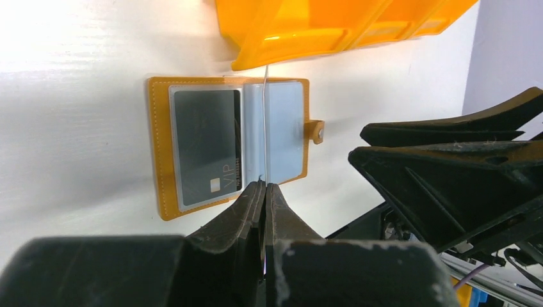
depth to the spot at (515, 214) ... 5.7 in
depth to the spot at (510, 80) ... 23.1 in
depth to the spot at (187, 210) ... 8.5 in
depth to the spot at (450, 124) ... 8.1 in
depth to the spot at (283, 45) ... 7.8 in
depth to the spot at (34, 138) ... 5.9 in
